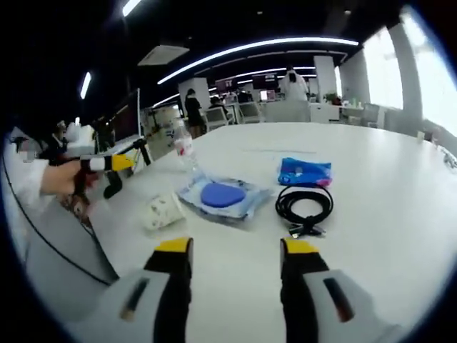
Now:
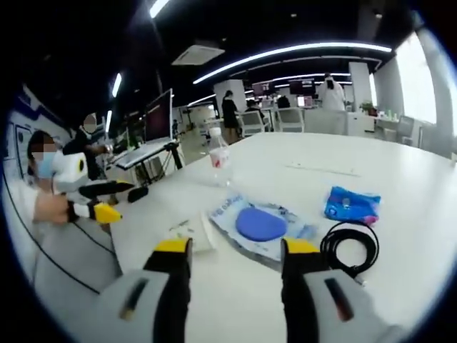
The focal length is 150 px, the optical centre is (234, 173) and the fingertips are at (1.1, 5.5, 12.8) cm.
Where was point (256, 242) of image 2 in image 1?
[219, 208]
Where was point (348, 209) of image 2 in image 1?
[301, 176]
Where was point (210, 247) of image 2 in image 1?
[180, 217]
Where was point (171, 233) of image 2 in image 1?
[146, 208]
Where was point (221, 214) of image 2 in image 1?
[187, 192]
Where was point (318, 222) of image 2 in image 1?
[272, 188]
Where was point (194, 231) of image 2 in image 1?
[165, 202]
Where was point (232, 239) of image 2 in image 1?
[198, 207]
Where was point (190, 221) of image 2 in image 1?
[161, 194]
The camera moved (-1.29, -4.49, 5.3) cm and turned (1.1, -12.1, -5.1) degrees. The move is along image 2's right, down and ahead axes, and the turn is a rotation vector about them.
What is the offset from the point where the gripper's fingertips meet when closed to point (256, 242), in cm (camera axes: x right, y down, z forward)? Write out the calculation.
Match in image 1: (219, 208)
Lens distortion: too large to triangulate
Depth by eye ≈ 23.7 cm
Right of the camera ≈ 3.8 cm
Down from the camera ≈ 12.0 cm
Offset = (right, down, depth) − fingertips = (3.8, 12.0, 23.7) − (1.1, 5.5, 12.8) = (2.7, 6.5, 10.9) cm
Would closing now pinch that exact spot? no
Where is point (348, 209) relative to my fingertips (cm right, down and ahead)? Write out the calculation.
Match in image 1: (301, 176)
Lens distortion: too large to triangulate
Depth by eye ≈ 24.0 cm
Right of the camera ≈ 23.7 cm
Down from the camera ≈ 7.5 cm
Offset = (right, down, depth) − fingertips = (23.7, 7.5, 24.0) − (1.1, 5.5, 12.8) = (22.6, 2.0, 11.2) cm
Would closing now pinch that exact spot? no
